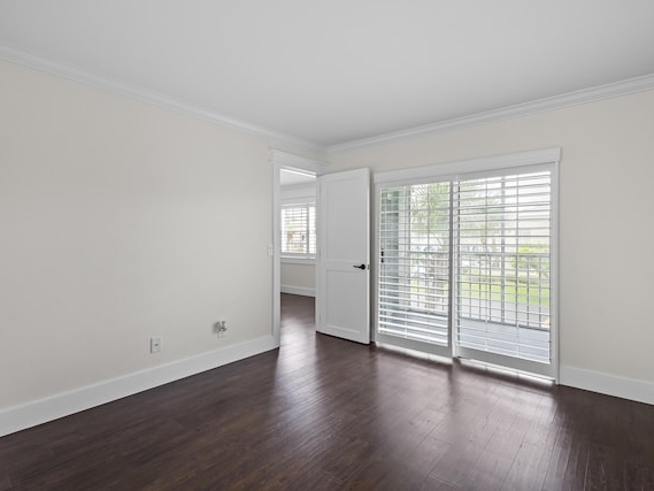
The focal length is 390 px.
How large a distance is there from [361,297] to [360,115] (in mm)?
1981

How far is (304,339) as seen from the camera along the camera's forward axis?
4.62 m

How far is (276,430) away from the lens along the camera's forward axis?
2.51 m

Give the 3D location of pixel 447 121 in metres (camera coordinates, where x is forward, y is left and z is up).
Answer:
(3.76, -1.19, 1.22)

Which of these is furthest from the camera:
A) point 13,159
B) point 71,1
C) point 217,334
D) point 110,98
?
point 217,334

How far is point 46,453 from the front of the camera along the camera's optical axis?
2292 mm

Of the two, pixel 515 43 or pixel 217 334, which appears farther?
pixel 217 334

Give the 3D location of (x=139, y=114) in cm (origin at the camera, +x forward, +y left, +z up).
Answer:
(314, 151, 105)

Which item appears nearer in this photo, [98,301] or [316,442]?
[316,442]

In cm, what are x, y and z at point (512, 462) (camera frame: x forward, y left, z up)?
(214, -104, -122)

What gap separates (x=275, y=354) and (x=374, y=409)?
5.09 feet

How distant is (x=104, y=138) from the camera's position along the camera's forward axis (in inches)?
115

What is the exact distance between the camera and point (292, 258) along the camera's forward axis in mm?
8292

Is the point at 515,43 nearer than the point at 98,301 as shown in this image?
Yes

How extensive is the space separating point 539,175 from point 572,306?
1130mm

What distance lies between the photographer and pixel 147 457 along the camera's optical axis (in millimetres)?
2253

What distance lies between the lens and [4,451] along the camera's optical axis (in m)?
2.32

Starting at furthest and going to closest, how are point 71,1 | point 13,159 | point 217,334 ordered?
1. point 217,334
2. point 13,159
3. point 71,1

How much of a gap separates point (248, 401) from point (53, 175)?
2116mm

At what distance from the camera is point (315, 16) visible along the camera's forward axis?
212cm

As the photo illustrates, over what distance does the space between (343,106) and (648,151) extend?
7.81 ft

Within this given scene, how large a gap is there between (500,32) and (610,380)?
2.69m

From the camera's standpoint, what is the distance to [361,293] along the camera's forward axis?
4.42 meters
